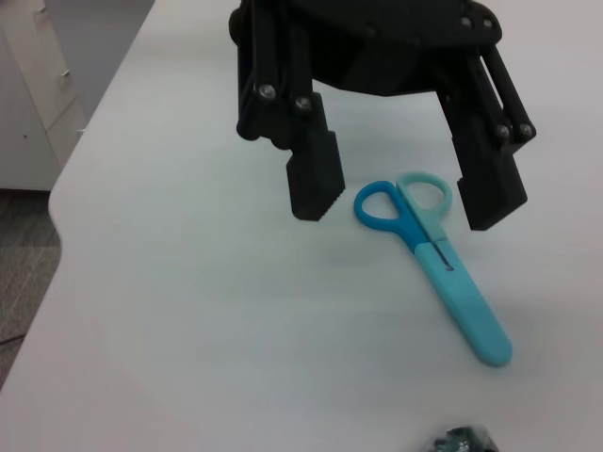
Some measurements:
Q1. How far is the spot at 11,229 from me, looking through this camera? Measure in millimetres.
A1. Approximately 1512 mm.

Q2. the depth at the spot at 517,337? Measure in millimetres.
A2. Approximately 245 mm.

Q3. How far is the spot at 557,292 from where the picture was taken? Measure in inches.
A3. 10.3 in from the camera.

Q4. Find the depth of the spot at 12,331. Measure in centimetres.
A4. 126.5 cm from the camera.

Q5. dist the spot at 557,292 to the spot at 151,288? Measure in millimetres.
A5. Straight line: 189 mm.

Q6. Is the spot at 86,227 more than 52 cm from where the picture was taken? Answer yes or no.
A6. no

